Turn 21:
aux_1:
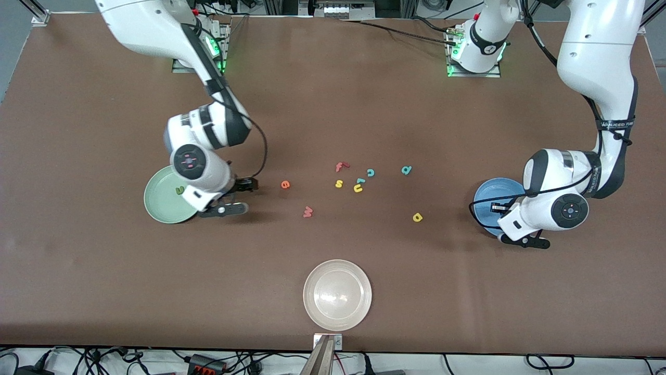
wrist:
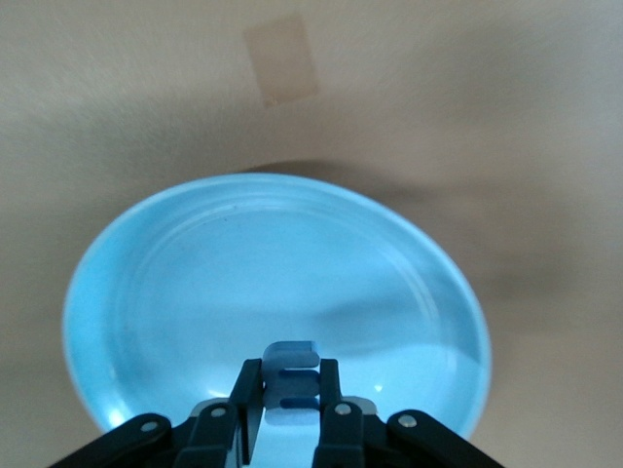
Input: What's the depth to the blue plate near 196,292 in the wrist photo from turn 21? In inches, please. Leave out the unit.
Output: 7.3
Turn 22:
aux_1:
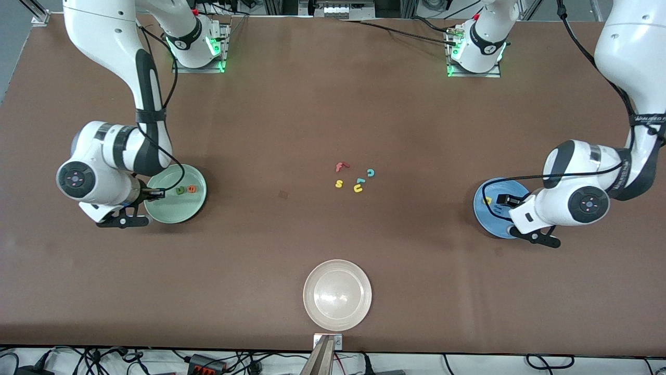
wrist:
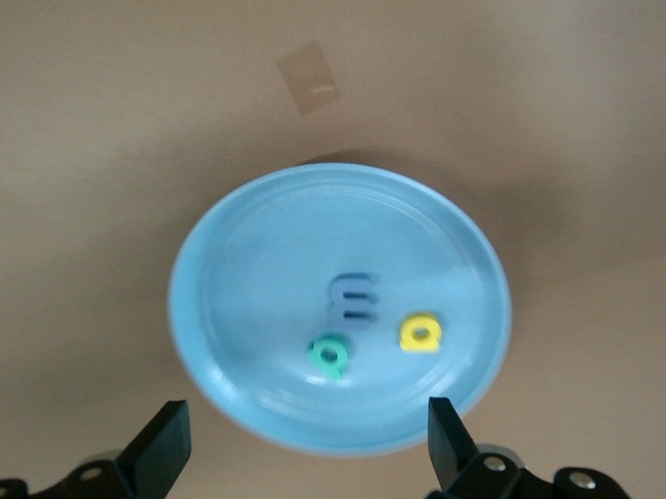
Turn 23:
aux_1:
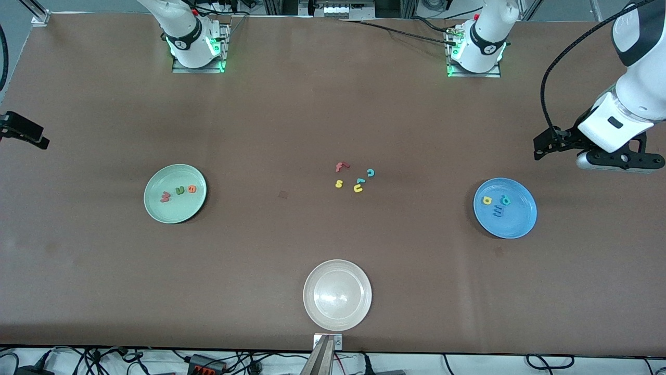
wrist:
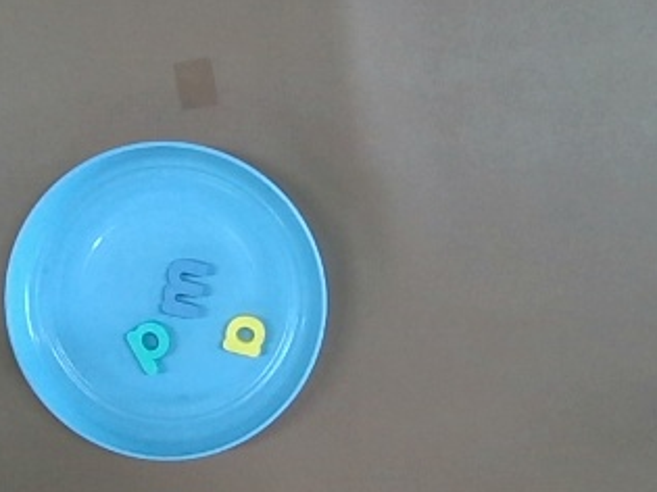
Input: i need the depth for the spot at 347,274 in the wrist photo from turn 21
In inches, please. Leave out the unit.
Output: 6.9
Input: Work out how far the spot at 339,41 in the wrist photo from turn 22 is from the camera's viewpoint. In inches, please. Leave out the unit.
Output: 7.9
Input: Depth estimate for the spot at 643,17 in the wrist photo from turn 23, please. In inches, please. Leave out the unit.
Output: 20.8
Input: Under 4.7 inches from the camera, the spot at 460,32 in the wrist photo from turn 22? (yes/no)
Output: No
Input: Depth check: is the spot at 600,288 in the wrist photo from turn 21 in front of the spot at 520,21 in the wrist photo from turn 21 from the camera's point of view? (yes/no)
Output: No
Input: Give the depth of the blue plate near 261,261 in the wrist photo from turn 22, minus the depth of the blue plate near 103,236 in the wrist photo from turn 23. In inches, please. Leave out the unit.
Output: -10.2
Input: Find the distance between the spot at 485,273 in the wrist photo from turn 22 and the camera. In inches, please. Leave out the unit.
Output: 8.9
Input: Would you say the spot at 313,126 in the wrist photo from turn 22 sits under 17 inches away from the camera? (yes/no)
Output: Yes
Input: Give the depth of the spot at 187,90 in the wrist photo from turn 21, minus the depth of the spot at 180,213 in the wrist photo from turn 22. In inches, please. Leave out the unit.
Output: -3.4
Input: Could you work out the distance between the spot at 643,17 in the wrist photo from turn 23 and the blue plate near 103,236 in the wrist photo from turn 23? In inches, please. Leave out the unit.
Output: 14.5
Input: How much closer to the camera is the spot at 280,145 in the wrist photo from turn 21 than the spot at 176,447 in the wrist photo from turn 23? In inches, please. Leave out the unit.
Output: 13.5
